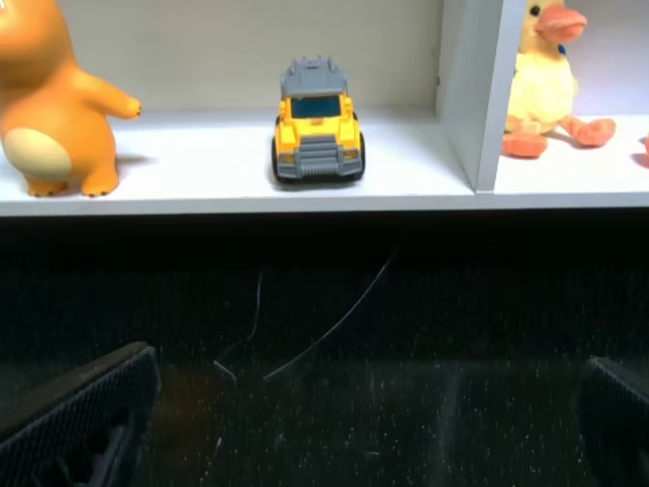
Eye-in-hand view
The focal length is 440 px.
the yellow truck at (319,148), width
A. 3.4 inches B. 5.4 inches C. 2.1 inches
C.
